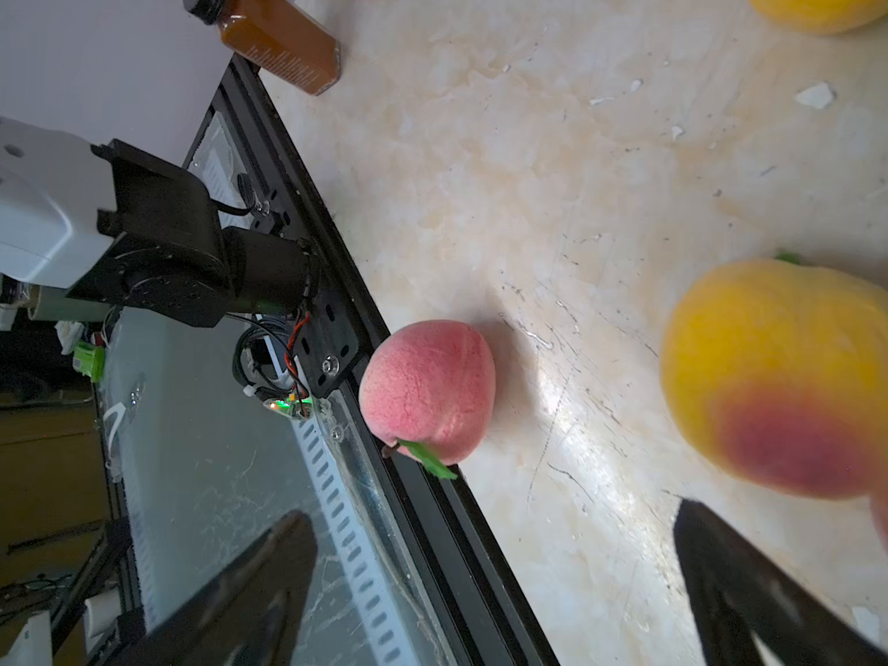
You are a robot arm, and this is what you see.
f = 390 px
<question>Suppose the pink peach near (429, 391) is rotated so it points at the brown bottle near (271, 29). Does it then point right or left in the camera's view?</question>
<answer>left</answer>
<question>Picture a shutter sliding down over the image from the top. Which gets covered first: the brown bottle near (271, 29) or the pink peach near (429, 391)?</question>
<answer>the brown bottle</answer>
<question>Facing the same way as the lens, would the brown bottle near (271, 29) be off to your right or left?</question>
<answer>left</answer>
<question>Reading the image from its top edge downward, does the brown bottle near (271, 29) come before the pink peach near (429, 391)?</question>
<answer>yes</answer>
<question>Should the photographer's focus distance for the brown bottle near (271, 29) be set farther or nearer compared with that for the pink peach near (429, 391)?</question>
<answer>farther</answer>
